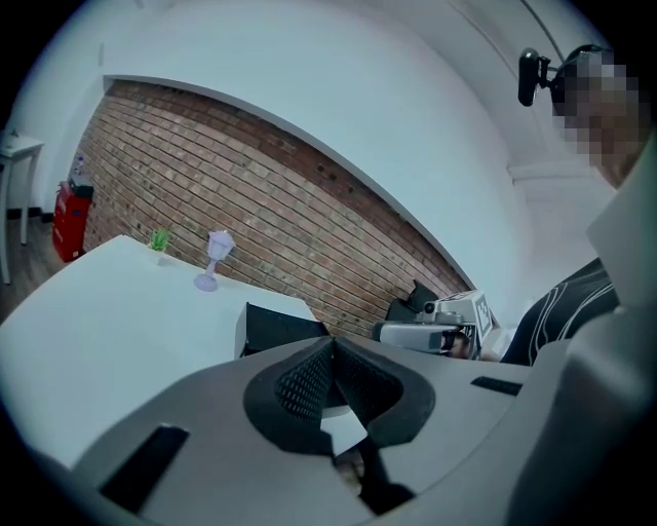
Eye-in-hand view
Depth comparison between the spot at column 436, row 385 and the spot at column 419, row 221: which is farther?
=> The spot at column 419, row 221
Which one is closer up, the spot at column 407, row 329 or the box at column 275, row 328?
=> The spot at column 407, row 329
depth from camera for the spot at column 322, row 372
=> 87 mm
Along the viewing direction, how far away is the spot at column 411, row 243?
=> 925 mm
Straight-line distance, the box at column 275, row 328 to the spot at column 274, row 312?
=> 56 mm
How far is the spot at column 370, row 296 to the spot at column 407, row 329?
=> 812 mm
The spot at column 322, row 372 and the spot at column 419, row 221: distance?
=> 882 mm
